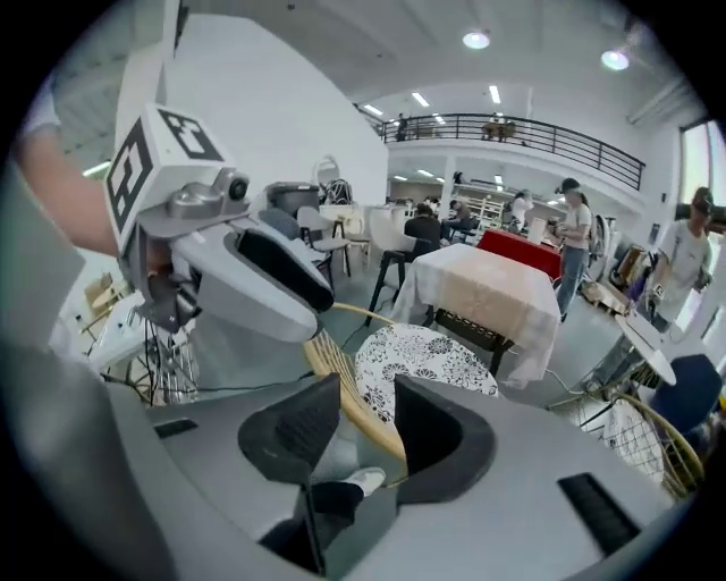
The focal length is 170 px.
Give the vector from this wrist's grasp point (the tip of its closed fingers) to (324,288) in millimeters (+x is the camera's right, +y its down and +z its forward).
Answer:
(-26, -54, 30)

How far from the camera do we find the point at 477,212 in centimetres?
404.6

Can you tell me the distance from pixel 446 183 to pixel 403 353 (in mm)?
5197

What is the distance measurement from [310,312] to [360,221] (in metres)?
3.068

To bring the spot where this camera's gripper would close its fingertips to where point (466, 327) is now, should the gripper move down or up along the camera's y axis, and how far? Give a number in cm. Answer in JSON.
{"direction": "down", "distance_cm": 14.4}

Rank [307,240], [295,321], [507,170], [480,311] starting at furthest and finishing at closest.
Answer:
[507,170] > [307,240] > [480,311] > [295,321]

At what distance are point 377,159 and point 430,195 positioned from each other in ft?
7.682

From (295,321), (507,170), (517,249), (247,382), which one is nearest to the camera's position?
(295,321)

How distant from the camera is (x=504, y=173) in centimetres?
322.3

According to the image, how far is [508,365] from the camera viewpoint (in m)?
0.650

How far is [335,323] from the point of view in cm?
136.0

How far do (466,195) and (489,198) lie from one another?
652mm

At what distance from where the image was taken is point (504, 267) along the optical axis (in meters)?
0.762

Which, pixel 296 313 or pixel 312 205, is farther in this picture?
pixel 312 205

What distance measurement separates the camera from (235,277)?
80 millimetres

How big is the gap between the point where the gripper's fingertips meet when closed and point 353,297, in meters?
1.682

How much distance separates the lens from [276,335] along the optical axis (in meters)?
0.096

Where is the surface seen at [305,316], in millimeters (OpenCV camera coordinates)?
(-37, 16, 102)

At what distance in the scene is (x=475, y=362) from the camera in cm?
47.9

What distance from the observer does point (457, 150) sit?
11.136 ft

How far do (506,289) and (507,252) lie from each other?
1.059 metres

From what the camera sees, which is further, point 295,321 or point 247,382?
point 247,382

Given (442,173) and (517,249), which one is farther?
(442,173)

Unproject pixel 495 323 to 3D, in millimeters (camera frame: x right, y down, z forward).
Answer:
(503, 132, 568)

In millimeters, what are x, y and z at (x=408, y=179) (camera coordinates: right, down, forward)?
(1390, -3579, 4904)

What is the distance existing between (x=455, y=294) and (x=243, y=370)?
1.309 meters

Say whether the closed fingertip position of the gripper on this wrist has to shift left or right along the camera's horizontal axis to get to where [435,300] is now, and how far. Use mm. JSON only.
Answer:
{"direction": "right", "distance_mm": 323}
